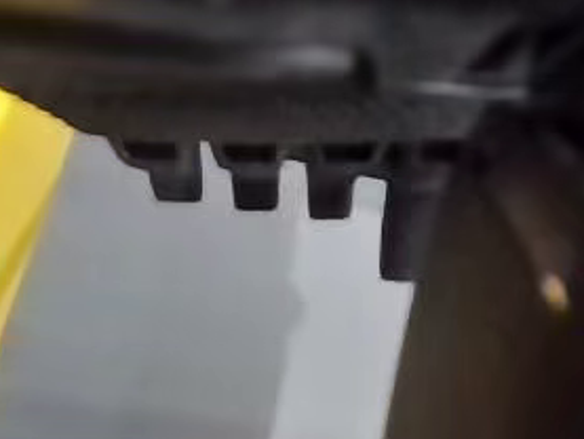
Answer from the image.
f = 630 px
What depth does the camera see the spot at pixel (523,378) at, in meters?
Approx. 0.048 meters.

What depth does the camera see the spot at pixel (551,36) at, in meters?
Approx. 0.051 meters.

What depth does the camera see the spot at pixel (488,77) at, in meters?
Approx. 0.056 meters.

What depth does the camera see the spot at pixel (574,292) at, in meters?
Approx. 0.044 meters.

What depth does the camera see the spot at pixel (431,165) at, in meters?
Approx. 0.084 meters.

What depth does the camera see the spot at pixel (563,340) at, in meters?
Approx. 0.044 meters.

